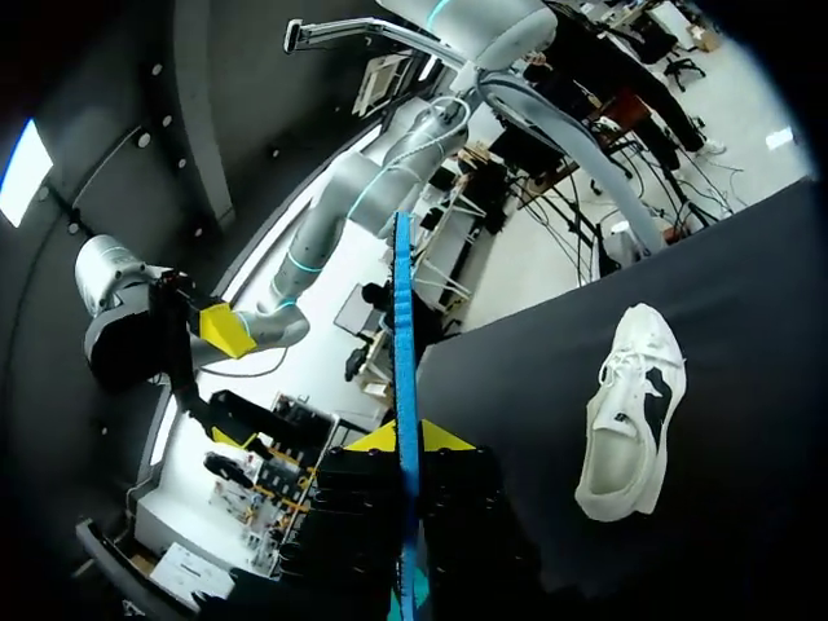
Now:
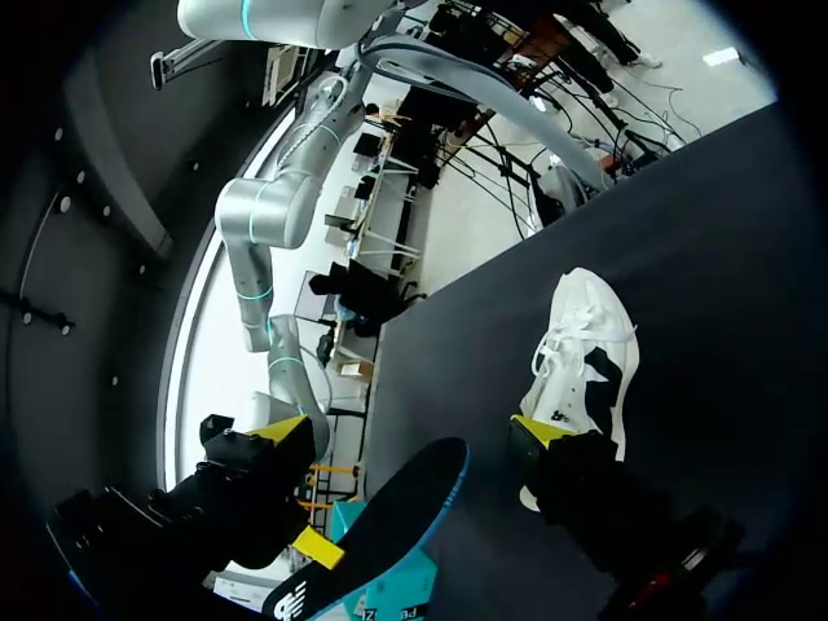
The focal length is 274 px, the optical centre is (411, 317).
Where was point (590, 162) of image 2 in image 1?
[654, 230]
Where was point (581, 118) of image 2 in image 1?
[651, 186]
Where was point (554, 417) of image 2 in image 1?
[617, 418]
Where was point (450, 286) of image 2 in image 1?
[511, 316]
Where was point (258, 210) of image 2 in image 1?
[369, 189]
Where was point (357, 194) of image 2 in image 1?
[423, 223]
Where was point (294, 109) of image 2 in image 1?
[380, 125]
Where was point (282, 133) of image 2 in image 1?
[367, 144]
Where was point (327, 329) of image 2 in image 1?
[363, 344]
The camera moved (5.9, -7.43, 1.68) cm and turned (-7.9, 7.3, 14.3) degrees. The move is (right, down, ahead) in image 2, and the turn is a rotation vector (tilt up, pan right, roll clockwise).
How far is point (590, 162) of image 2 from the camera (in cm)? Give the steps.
In image 1: (654, 230)
Lens distortion: too large to triangulate
Depth ~ 63.7 cm
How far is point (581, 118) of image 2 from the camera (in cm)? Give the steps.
In image 1: (651, 186)
Lens distortion: too large to triangulate
Depth ~ 114.6 cm
